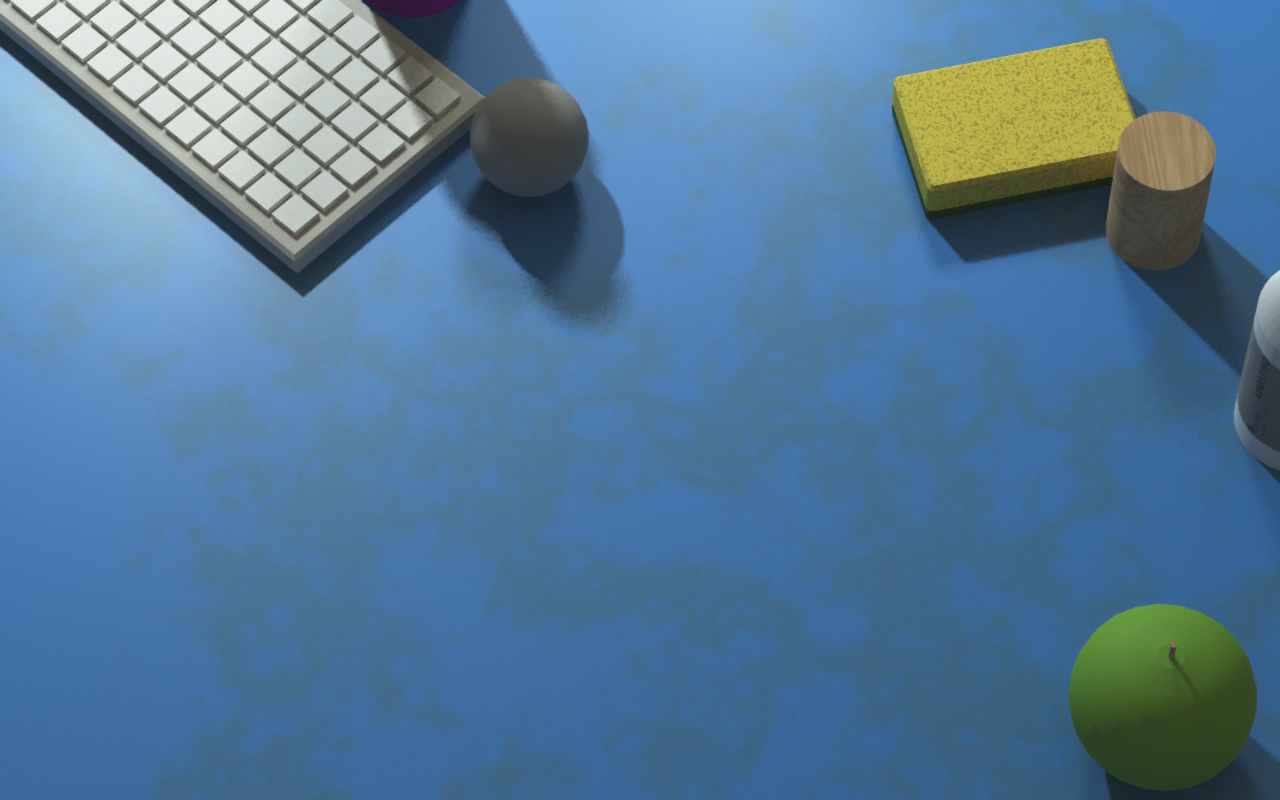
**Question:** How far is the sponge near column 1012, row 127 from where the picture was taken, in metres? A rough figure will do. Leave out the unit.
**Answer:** 1.7

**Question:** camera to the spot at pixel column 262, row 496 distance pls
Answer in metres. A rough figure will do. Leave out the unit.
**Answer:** 1.6

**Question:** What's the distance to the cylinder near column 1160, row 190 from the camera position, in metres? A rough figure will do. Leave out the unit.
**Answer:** 1.6

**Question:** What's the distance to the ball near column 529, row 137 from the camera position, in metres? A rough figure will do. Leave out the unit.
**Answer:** 1.7

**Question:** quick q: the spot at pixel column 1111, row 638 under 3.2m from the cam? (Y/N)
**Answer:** Y

